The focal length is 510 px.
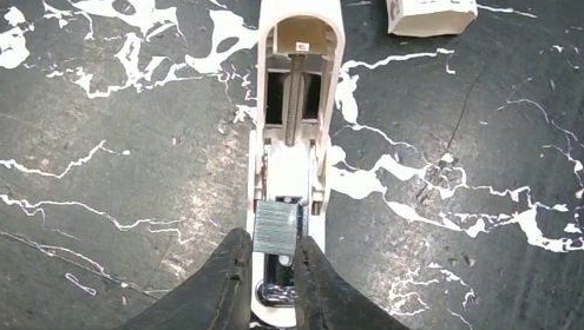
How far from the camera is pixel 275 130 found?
159mm

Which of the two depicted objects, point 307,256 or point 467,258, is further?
point 467,258

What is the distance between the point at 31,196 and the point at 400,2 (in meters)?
0.151

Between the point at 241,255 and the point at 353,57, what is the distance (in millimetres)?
107

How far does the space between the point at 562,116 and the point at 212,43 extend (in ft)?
0.458

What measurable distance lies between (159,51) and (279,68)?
77 mm

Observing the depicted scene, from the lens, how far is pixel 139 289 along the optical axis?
0.581 ft

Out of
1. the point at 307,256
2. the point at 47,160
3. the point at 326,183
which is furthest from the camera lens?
the point at 47,160

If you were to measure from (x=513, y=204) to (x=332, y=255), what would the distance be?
72 mm

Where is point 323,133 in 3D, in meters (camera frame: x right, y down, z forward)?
(0.010, -0.009, 0.154)

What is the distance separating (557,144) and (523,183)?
2.2cm

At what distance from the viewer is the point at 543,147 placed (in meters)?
0.199

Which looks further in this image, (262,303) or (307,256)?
(262,303)

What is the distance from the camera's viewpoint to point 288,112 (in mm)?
151

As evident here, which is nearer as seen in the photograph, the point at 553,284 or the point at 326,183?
the point at 326,183

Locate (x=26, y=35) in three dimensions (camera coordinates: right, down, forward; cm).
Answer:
(-10.1, -4.9, 19.3)

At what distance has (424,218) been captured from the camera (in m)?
0.190

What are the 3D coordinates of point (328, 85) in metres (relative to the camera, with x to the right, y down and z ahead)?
(0.010, -0.022, 0.140)

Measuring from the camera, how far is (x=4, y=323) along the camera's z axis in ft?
0.563

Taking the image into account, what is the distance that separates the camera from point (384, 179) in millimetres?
192

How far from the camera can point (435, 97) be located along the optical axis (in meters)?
0.200

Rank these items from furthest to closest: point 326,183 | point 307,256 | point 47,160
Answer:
point 47,160
point 326,183
point 307,256

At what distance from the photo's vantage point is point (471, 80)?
0.202 m
